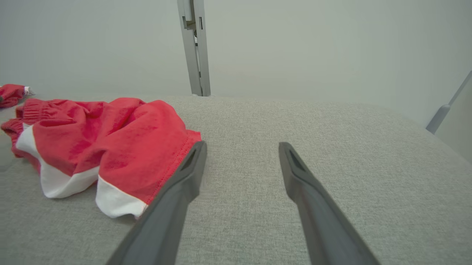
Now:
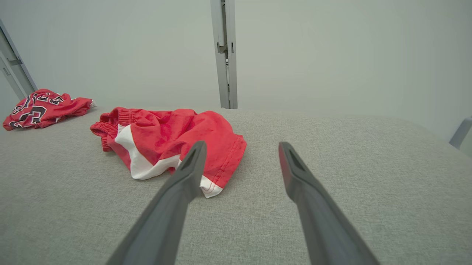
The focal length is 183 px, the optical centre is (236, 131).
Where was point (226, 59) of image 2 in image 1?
[195, 37]
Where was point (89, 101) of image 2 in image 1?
[20, 88]
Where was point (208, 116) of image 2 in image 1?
[155, 108]
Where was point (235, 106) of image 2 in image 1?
[208, 93]
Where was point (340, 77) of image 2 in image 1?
[321, 60]
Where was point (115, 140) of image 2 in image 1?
[17, 145]
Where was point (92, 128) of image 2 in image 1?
[3, 127]
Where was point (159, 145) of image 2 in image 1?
[78, 151]
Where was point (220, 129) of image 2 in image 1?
[166, 127]
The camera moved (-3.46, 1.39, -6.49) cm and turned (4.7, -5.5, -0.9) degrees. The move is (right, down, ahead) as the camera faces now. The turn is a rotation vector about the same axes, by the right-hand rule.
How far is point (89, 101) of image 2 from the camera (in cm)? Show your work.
Match in image 1: (20, 88)
Lens distortion: too large to triangulate
Estimated depth ≈ 49.6 cm
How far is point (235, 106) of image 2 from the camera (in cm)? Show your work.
Match in image 1: (208, 93)
Lens distortion: small
With the camera's turn undone = (208, 93) rotated by (-4.7, 5.5, 0.9) degrees = (227, 108)
Shift in x = 227 - 235 = -8 px, too small to triangulate
Estimated depth ≈ 79.4 cm
